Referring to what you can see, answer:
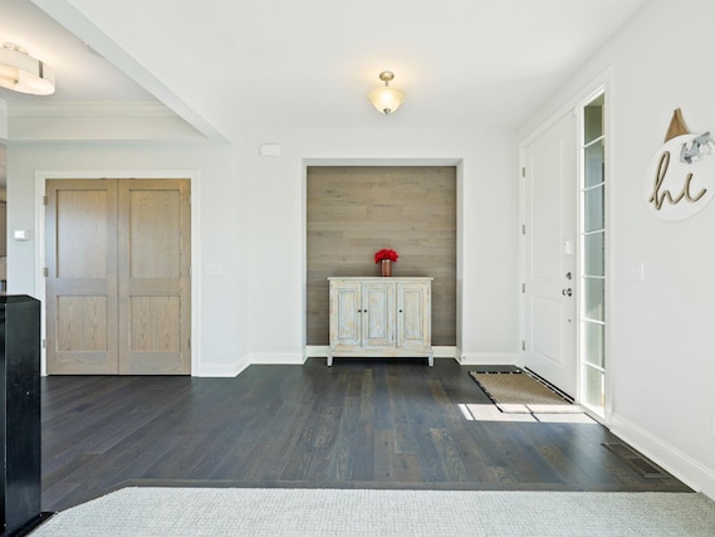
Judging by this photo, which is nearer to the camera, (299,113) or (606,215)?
(606,215)

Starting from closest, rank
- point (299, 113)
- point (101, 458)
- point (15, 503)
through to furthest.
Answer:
point (15, 503) < point (101, 458) < point (299, 113)

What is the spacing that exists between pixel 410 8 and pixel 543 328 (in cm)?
290

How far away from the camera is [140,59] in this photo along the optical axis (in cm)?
244

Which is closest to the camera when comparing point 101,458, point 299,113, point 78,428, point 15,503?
point 15,503

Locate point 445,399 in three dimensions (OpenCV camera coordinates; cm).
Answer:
(74, 109, 328)

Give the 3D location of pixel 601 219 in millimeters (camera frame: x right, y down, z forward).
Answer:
(1810, -363, 2868)

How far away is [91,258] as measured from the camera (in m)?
4.13

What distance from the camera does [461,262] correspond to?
4475 millimetres

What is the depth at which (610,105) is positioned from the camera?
103 inches

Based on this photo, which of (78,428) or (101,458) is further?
(78,428)

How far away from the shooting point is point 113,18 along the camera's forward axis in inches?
86.0

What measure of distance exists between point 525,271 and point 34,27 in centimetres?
442

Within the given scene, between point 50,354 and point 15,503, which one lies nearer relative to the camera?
point 15,503

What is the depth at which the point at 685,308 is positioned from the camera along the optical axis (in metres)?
1.97

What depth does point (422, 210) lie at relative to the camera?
477 centimetres

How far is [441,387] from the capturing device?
3.59 m

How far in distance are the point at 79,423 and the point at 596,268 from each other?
390 cm

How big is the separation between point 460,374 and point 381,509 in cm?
244

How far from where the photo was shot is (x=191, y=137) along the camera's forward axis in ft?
12.9

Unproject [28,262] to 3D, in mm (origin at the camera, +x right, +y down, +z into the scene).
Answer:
(-3303, -63, 4149)

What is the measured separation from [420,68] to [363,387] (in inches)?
107

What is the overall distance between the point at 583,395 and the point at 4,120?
5.73 metres
